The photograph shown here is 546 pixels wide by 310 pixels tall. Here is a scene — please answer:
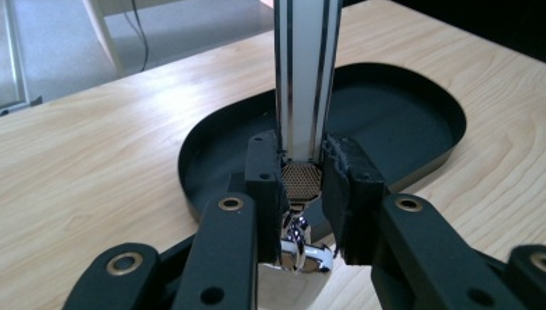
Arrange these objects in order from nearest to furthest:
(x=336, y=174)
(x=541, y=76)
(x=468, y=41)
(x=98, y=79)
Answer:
(x=336, y=174), (x=541, y=76), (x=468, y=41), (x=98, y=79)

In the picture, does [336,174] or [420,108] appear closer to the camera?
[336,174]

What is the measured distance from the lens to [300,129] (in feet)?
0.32

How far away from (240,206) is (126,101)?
340mm

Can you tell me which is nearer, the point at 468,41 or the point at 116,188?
the point at 116,188

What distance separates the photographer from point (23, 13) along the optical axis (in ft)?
6.98

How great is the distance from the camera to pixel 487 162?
0.30m

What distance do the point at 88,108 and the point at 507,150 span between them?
0.46 metres

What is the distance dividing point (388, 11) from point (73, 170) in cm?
55.8

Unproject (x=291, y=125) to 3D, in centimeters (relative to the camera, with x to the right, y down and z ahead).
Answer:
(0.6, -0.9, 9.6)

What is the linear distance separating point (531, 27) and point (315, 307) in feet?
4.20

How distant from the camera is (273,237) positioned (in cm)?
8.2

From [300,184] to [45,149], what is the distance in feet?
1.02

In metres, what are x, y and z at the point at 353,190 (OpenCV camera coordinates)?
(0.020, 0.009, 0.077)

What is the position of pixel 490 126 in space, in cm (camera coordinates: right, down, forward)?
(24.5, -3.2, 34.1)

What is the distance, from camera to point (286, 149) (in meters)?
0.10

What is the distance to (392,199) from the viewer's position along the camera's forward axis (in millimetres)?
75

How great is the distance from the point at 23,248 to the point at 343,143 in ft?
0.87

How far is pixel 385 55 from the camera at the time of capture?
0.45 m

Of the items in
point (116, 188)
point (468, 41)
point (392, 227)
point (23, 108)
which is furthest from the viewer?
point (23, 108)

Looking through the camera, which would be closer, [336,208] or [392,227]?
[392,227]

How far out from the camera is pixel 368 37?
484 millimetres

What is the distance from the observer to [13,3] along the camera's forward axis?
2.24 m
